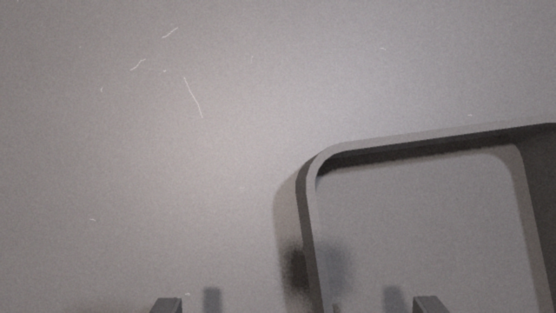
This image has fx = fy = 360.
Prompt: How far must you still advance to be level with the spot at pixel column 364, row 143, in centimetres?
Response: 6.0 cm

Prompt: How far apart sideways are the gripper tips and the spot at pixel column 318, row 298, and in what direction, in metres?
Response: 0.016 m to the right

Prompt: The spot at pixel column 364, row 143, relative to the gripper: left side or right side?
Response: Right

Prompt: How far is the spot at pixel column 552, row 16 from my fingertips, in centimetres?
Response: 31.2 cm

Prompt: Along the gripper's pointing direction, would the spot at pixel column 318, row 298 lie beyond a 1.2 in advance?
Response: Yes

